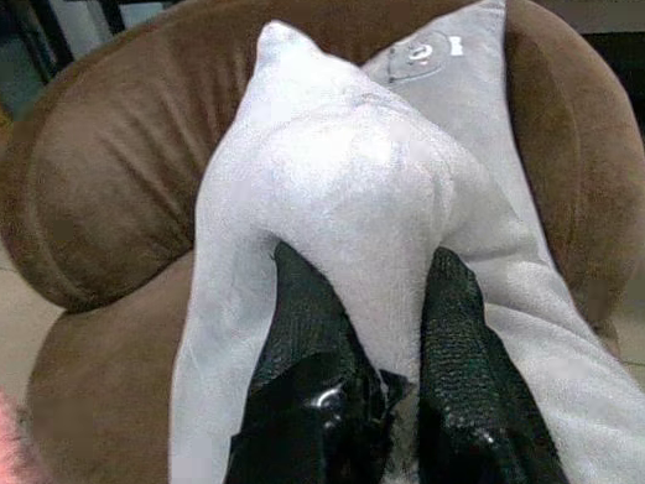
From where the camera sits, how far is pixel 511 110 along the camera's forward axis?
0.597m

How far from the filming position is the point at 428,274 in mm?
72

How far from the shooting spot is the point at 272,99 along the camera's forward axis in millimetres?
145

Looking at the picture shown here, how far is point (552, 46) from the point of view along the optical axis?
0.602m

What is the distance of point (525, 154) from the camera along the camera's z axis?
1.875ft

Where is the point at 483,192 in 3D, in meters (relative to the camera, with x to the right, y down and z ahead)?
(0.036, -0.011, 0.112)

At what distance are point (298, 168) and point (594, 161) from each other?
1.770 feet

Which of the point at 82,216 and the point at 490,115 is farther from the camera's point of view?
the point at 82,216

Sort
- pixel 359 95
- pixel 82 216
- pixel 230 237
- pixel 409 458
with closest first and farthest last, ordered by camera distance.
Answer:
pixel 409 458
pixel 230 237
pixel 359 95
pixel 82 216

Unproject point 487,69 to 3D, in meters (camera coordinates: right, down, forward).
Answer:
(0.186, -0.193, 0.555)

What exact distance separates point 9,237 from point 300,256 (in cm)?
75.3

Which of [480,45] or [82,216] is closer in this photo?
[480,45]

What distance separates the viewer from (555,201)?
0.545 metres

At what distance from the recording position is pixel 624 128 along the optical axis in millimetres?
529

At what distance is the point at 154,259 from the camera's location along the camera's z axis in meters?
0.815

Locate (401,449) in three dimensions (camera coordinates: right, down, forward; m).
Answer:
(0.010, 0.026, 0.064)

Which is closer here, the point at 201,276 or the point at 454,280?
the point at 454,280

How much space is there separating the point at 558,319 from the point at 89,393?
2.131 ft

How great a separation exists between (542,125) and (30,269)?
2.287 ft

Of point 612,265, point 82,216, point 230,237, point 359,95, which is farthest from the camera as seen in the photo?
point 82,216

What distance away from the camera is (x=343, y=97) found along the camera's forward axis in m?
0.134

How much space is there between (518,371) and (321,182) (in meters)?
0.036

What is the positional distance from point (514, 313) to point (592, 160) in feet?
1.593
